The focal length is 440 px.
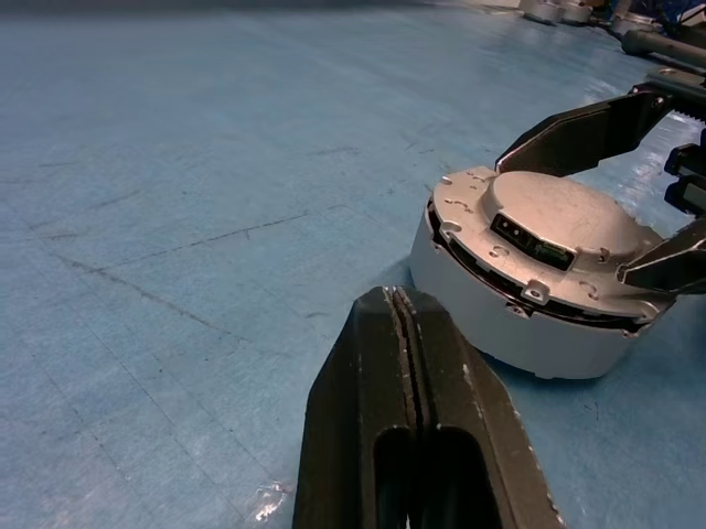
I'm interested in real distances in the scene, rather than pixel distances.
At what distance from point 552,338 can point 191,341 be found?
0.115 meters

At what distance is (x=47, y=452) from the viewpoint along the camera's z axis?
106 mm

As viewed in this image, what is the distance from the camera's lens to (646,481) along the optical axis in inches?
5.06

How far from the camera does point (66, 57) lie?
308 mm

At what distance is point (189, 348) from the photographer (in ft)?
0.447

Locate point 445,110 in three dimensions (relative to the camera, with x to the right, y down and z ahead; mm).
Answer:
(79, -132, 367)

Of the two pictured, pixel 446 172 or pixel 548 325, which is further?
pixel 446 172

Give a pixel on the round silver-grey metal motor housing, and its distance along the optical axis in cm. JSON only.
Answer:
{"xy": [528, 320], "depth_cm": 13.4}

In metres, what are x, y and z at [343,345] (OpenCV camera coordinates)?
(-0.002, 0.014, 0.075)

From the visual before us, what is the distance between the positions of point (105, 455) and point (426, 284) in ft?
0.361

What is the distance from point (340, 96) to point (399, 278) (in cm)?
21.5

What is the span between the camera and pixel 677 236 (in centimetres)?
12.6

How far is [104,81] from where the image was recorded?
28.8cm

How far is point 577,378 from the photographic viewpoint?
15.6cm

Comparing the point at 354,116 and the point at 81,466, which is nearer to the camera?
the point at 81,466

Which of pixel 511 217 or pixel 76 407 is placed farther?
pixel 511 217

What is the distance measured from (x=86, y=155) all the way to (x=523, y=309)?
21.2 centimetres

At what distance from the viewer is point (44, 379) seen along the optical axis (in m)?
0.120
